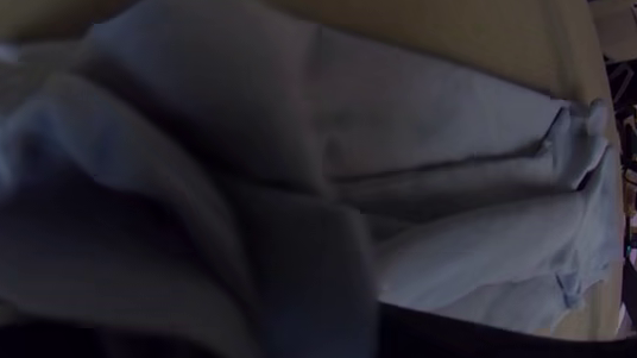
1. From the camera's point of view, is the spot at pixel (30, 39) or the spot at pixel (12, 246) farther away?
The spot at pixel (30, 39).
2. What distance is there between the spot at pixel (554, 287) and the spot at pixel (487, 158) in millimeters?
126 millimeters.
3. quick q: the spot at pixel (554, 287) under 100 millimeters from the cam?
Nope.
